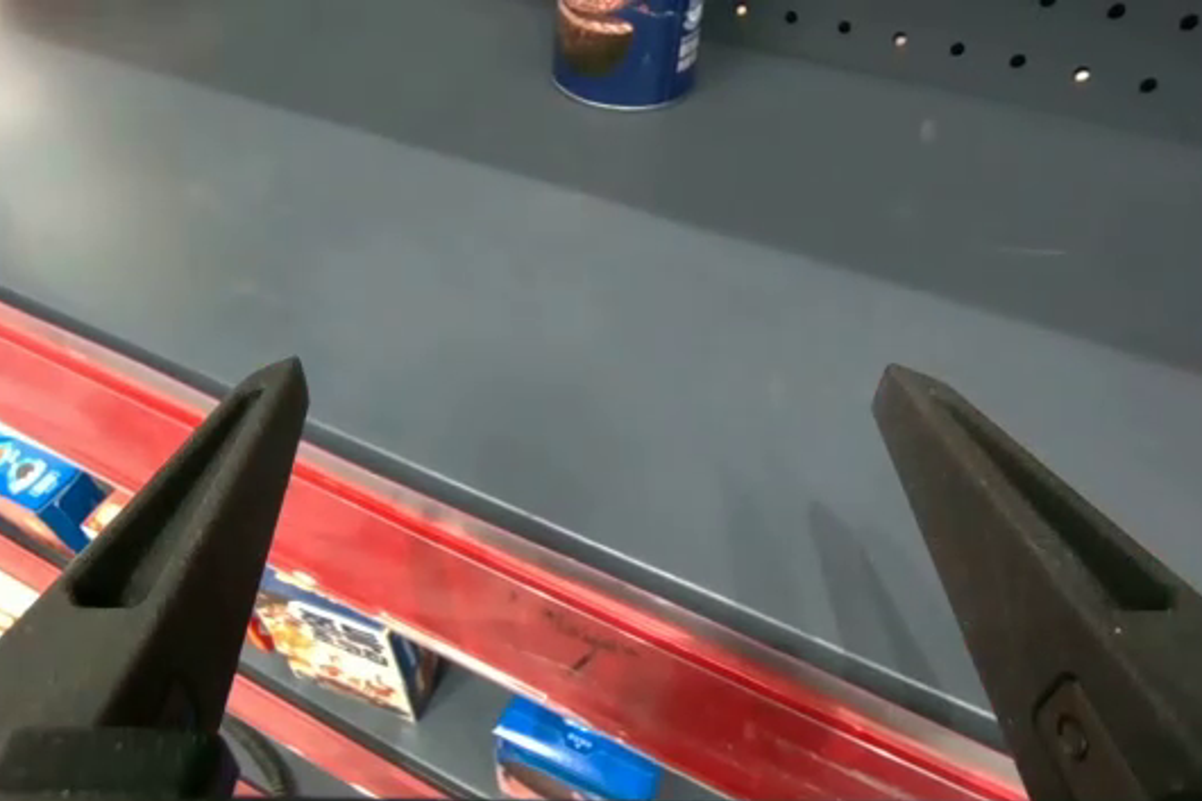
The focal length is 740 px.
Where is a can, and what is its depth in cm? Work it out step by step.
Pixel: (624, 55)
Endpoints: (554, 55), (697, 55)
Span in pixels = 697 - 554 = 143 px
True span ≈ 6.1 cm
Depth = focal length × true span / span in pixels = 740 × 6.1 / 143 = 31.6 cm
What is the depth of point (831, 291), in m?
0.25
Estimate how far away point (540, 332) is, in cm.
24.0
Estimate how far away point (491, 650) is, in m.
0.20
